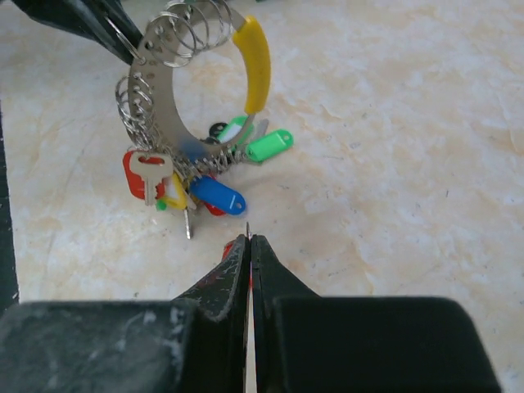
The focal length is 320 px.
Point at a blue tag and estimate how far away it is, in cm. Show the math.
Position in the image: (206, 188)
Opposite edges: (213, 206), (223, 185)
Span in pixels = sqrt((223 - 213)^2 + (206 - 185)^2) = 23 px
Actual span ≈ 1.8 cm
Depth = focal length * actual span / span in pixels = 320 * 1.8 / 23 = 25.0 cm
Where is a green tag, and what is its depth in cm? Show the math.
Position in the image: (275, 142)
Opposite edges: (248, 156), (291, 135)
Span in pixels = sqrt((291 - 248)^2 + (156 - 135)^2) = 48 px
Actual span ≈ 4.5 cm
Depth = focal length * actual span / span in pixels = 320 * 4.5 / 48 = 30.0 cm
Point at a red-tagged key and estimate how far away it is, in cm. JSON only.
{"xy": [135, 182], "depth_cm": 19.7}
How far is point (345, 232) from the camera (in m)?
0.268
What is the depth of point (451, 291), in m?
0.246
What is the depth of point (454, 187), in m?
0.284
